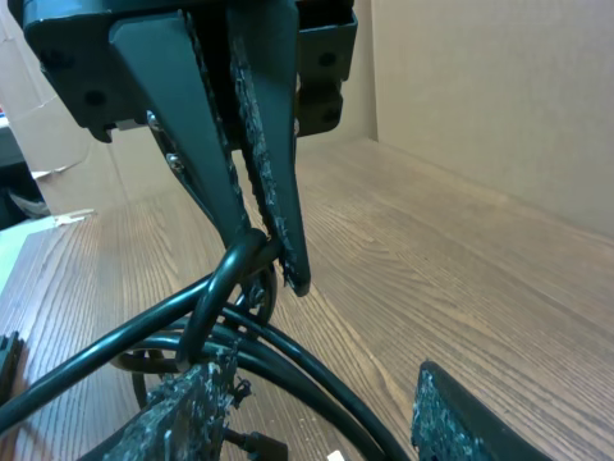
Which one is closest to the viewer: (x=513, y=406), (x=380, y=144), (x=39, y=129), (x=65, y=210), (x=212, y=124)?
(x=212, y=124)

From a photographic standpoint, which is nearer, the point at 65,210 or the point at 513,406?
the point at 513,406

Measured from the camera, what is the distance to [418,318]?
18.28 inches

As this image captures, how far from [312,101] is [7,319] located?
0.64m

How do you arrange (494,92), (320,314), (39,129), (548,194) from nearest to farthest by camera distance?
(320,314) < (548,194) < (494,92) < (39,129)

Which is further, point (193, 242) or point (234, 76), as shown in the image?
point (193, 242)

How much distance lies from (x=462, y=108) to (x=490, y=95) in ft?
0.23

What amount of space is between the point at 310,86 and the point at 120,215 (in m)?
0.81

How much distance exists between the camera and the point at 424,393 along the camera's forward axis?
87 millimetres

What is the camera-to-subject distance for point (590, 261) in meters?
0.50

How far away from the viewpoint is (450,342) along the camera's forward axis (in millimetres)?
424

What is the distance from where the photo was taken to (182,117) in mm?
105

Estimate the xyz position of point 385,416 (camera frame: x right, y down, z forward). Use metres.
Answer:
(0.070, 0.164, 0.363)

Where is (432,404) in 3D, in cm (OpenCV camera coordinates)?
(2.5, 3.4, 8.0)

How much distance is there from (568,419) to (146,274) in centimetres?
56.7

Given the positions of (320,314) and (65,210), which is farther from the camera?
(65,210)

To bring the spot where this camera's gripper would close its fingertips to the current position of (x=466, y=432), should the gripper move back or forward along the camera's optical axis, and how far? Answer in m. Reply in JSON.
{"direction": "back", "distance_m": 0.032}

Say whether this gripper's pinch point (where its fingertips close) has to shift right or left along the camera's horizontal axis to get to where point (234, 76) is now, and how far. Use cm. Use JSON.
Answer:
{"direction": "left", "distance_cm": 2.3}

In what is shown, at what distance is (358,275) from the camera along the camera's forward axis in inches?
21.70

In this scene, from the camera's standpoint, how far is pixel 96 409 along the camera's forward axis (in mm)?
428

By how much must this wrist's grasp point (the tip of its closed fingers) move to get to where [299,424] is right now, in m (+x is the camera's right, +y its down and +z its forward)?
(-0.010, 0.139, 0.278)

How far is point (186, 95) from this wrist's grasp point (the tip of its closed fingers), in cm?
7.7

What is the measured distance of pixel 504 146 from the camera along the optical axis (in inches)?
26.17

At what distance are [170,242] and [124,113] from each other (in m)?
0.61

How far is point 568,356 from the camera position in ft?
1.26

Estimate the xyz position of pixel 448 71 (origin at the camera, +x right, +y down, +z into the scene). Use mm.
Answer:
(257, -289, 740)
